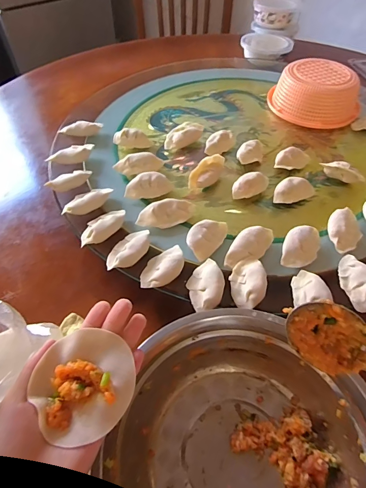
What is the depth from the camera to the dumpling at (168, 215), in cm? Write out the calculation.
Edges: (138, 214), (193, 214)
Physical size across the line of sight ≈ 7.4 cm
Size in the image = 193 - 138 = 55 px
Focal length ≈ 330 px
Distance = focal length · physical size / size in the image = 330 · 7.4 / 55 = 44.4 cm
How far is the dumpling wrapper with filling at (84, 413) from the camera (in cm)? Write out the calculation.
Edges: (82, 327), (82, 446)
Physical size across the line of sight ≈ 8.8 cm
Size in the image = 446 - 327 = 119 px
Distance = focal length · physical size / size in the image = 330 · 8.8 / 119 = 24.4 cm
